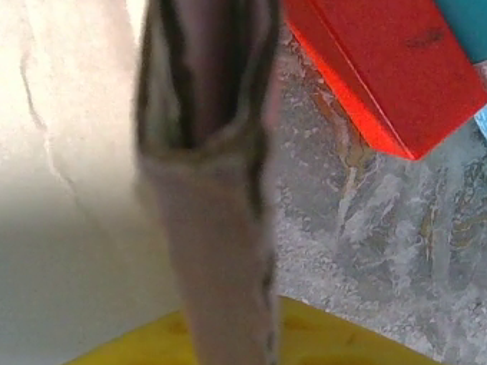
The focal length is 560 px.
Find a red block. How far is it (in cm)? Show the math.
Pixel: (363, 15)
Opposite edges: (329, 84), (440, 12)
Span in pixels = √((440 - 329)² + (84 - 12)²) = 132 px
Real span ≈ 3.7 cm
Distance from the camera = focal length × real span / span in pixels = 560 × 3.7 / 132 = 15.7 cm
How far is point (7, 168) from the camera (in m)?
0.152
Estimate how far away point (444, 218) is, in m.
0.190
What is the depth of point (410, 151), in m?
0.152
